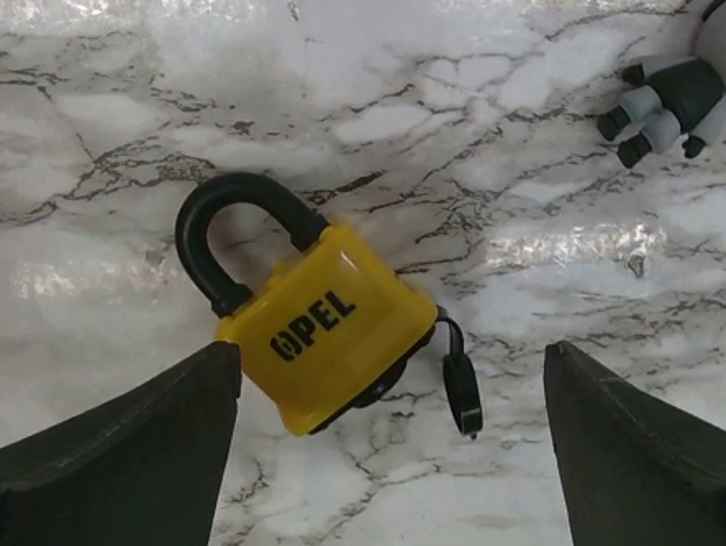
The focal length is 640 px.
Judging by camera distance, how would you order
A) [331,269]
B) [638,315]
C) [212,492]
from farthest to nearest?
[638,315] > [331,269] > [212,492]

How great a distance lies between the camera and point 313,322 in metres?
0.156

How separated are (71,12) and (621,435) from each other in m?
0.149

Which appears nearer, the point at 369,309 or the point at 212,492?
the point at 212,492

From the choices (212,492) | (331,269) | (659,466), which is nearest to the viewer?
(659,466)

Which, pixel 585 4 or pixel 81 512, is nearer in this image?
pixel 81 512

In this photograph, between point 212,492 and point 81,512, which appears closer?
point 81,512

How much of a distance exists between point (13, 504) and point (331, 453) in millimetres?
138

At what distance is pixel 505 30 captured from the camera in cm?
15.9

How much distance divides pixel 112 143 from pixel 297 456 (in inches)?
4.15

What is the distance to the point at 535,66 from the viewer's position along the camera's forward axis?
16.2cm

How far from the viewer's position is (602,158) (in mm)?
172

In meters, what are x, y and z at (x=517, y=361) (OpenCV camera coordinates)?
(0.047, 0.027, 0.194)

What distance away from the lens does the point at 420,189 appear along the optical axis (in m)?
0.173

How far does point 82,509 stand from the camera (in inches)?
3.30

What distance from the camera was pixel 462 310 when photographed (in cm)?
18.7

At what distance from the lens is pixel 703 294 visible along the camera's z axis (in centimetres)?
18.9

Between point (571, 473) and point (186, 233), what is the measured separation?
4.12 inches

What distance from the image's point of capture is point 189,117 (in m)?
0.164

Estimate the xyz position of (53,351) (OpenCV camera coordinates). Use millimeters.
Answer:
(-86, 22, 185)

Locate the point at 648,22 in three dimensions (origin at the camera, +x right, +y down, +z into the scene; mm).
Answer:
(74, -65, 159)

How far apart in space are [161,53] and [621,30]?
0.378ft
